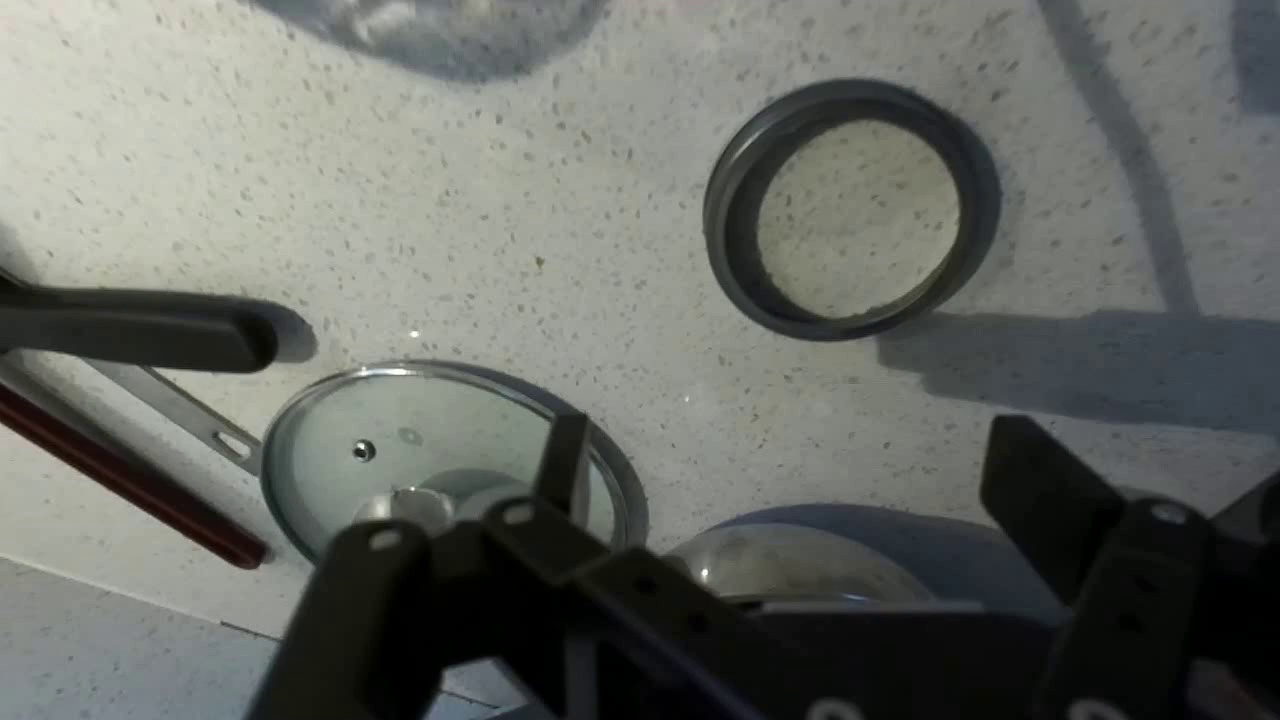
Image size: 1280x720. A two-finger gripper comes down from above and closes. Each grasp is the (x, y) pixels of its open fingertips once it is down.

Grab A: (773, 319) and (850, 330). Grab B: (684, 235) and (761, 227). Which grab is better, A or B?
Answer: B

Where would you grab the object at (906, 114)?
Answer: [[687, 271], [775, 244]]

